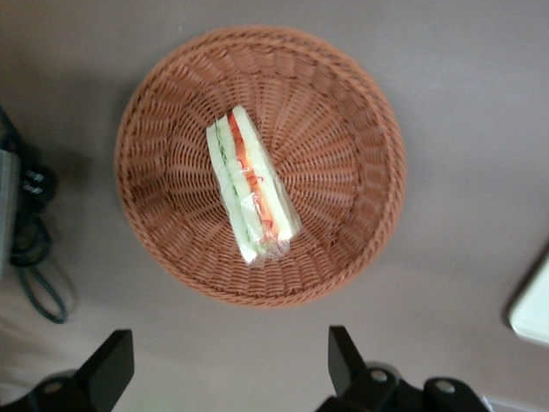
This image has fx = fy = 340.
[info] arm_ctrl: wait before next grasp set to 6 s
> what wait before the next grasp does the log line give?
6 s
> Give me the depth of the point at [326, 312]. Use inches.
18.0 inches
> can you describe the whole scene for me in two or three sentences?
it's a top-down view of a round brown wicker basket on a plain greyish surface, with a wrapped sandwich inside it. black gripper parts show along the bottom edge, a dark cable is bunched up on the left, and part of a white object shows on the right.
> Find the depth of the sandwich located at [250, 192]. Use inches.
11.5 inches
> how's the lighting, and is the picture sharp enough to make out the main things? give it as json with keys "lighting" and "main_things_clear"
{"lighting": "soft and a bit dim, with gentle shadows", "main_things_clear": true}
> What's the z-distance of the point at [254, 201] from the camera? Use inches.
11.3 inches
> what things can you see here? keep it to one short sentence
a round woven basket, a wrapped sandwich, a dark coiled cable, a white object at the right edge and black gripper fingers.
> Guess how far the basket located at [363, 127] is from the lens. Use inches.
13.3 inches
